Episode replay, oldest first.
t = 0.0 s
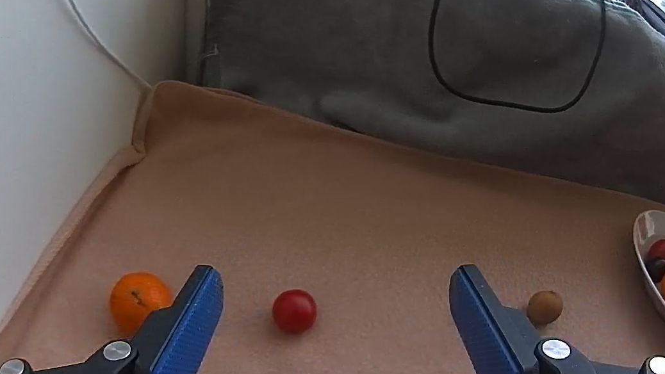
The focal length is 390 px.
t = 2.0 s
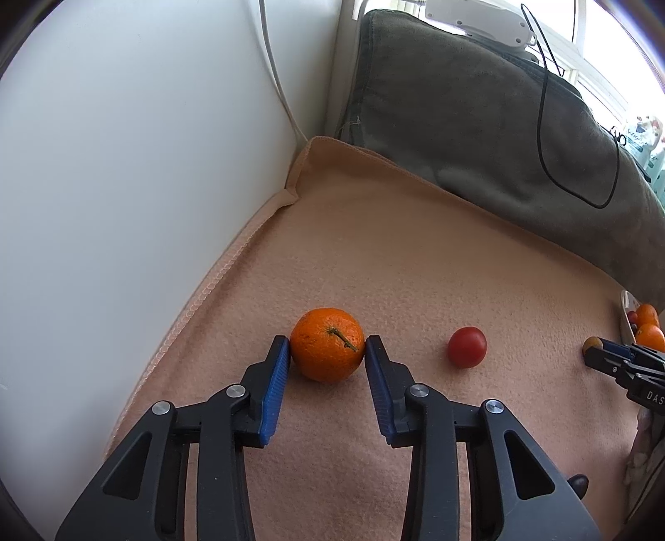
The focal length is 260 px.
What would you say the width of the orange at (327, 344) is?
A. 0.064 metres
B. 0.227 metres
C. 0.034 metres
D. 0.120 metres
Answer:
C. 0.034 metres
